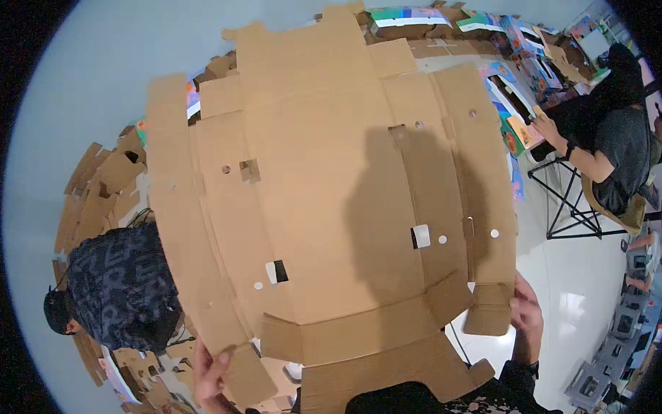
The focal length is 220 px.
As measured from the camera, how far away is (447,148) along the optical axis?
32.3 centimetres

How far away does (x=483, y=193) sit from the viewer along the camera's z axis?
30.1 cm

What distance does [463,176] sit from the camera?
318 mm

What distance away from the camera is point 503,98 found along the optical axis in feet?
1.93

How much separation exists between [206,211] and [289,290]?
19.2cm

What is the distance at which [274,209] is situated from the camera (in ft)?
1.19

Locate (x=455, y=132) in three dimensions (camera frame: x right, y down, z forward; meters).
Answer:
(0.204, -0.127, 0.311)

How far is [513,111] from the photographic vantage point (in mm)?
567

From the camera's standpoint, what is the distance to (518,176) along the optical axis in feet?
2.51

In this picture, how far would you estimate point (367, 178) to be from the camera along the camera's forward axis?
0.37 metres

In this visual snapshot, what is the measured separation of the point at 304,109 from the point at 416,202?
9.76 inches

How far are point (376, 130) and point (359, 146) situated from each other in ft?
0.13

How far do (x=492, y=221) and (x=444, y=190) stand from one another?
0.10 meters

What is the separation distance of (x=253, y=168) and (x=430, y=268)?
35.1 cm

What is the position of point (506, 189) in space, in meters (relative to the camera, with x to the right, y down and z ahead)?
(0.277, -0.031, 0.272)

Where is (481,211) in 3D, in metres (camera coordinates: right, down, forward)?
(0.247, 0.004, 0.308)

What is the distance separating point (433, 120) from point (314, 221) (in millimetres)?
264

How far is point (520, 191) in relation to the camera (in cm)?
76.6
